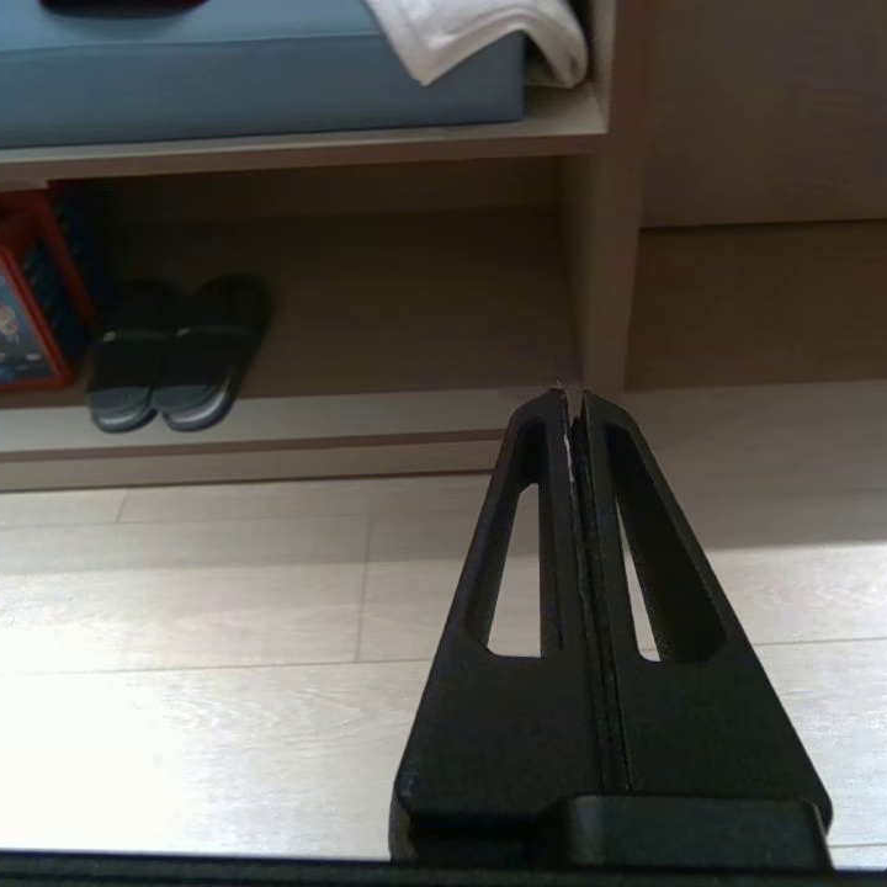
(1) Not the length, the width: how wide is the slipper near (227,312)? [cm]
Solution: 10.3
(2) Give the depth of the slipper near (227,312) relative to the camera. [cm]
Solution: 106.1
